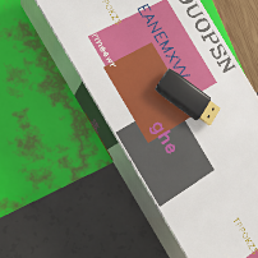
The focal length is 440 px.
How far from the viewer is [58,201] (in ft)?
0.981

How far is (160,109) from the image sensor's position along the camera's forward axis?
0.943ft

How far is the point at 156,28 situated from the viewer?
29.7 cm

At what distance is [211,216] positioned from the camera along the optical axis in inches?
11.17

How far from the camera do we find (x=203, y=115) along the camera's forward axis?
0.288 metres
